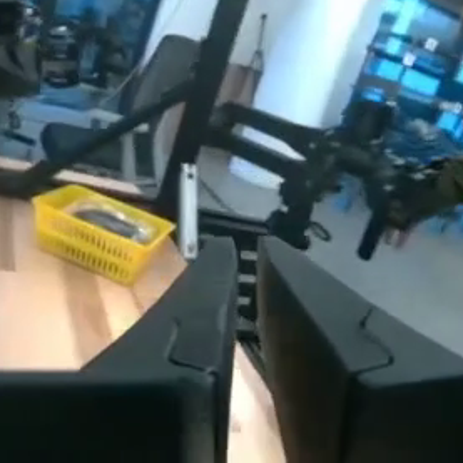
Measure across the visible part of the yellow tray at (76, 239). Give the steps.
Actual size ≈ 15.8 cm
Edges: (36, 207), (150, 255)
Size in pixels = √((150 - 36)² + (255 - 207)²) = 124 px
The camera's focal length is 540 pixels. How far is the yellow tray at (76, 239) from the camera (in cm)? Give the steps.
Depth = focal length × actual size / size in pixels = 540 × 15.8 / 124 = 68.8 cm
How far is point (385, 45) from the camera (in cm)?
459.0
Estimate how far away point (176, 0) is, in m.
3.948
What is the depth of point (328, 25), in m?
4.065
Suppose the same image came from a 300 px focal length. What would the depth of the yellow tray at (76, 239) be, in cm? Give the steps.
Depth = focal length × actual size / size in pixels = 300 × 15.8 / 124 = 38.2 cm
